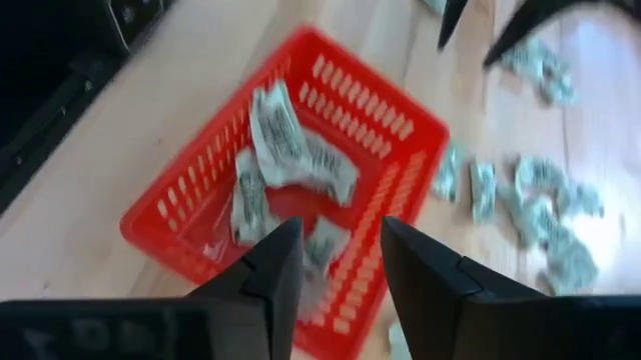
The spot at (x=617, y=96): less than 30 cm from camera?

No

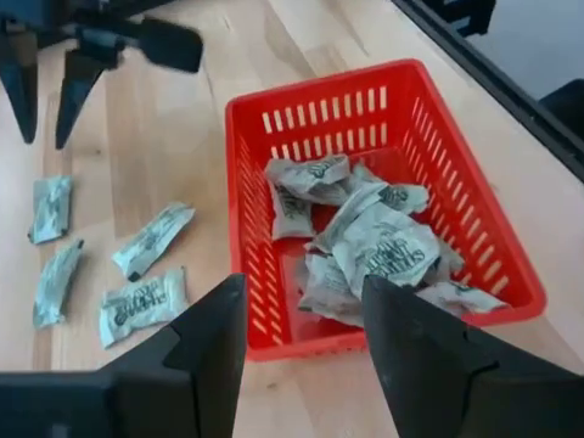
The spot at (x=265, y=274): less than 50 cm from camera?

Yes

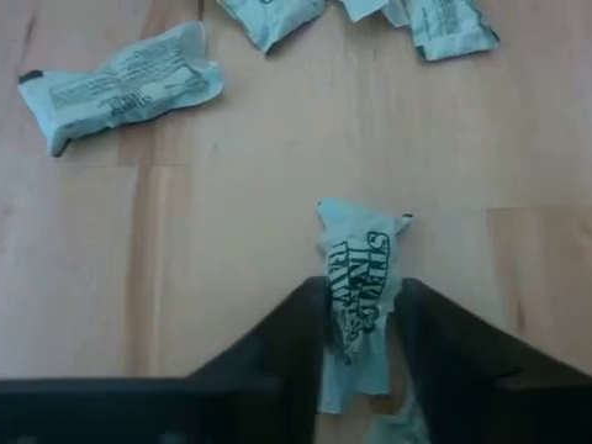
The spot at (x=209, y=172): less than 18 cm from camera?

Yes

